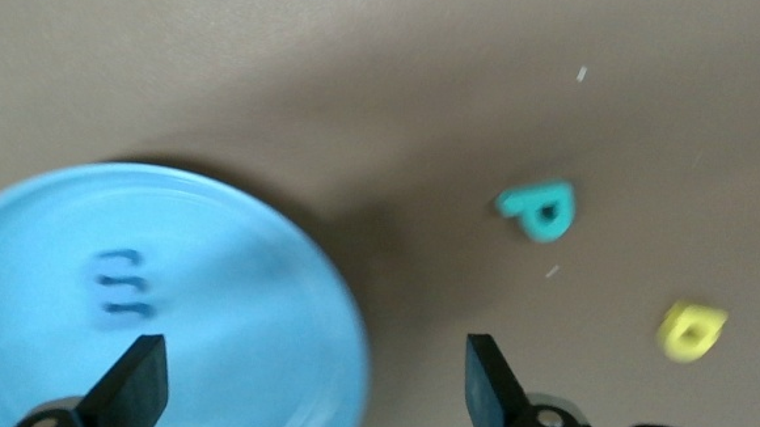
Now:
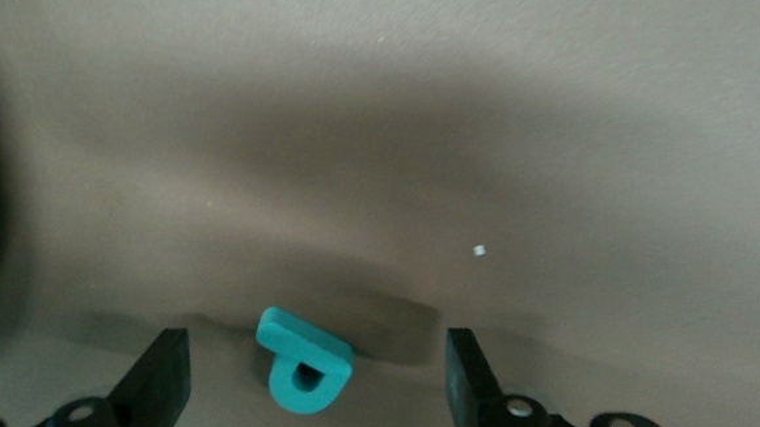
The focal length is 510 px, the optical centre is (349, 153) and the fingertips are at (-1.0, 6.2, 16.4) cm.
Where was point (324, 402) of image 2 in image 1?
[568, 218]
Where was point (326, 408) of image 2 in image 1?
[571, 222]
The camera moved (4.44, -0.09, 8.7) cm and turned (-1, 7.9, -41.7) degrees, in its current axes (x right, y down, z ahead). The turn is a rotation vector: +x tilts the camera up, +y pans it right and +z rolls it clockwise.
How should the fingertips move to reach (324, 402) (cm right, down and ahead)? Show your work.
In image 1: (568, 218)
Lens distortion: small
Corrected for the turn = (568, 218) rotated by (1, -7.9, 41.7) degrees = (404, 307)
Disparity in y = 307 − 402 = -95 px
Pixels from centre = 307 − 153 = 154 px
Depth = (focal length × move down − pixels from centre × move ahead) / disparity = (510 × (-0.09) − 154 × 8.7) / (-95) = (-45.9 − 1339.8) / (-95) = -1385.7 / (-95) = 14.6 cm
Right of the camera = (x − centre x) × depth / focal length = (324 − 349) × 14.6 / 510 = -0.7 cm
Down from the camera = (y − centre y) × depth / focal length = (402 − 153) × 14.6 / 510 = 7.1 cm
Offset = (right, down, depth) − fingertips = (-0.7, 7.1, 14.6) − (-1.0, 6.2, 16.4) = (0.3, 0.9, -1.8) cm
Would closing now pinch that exact spot? yes
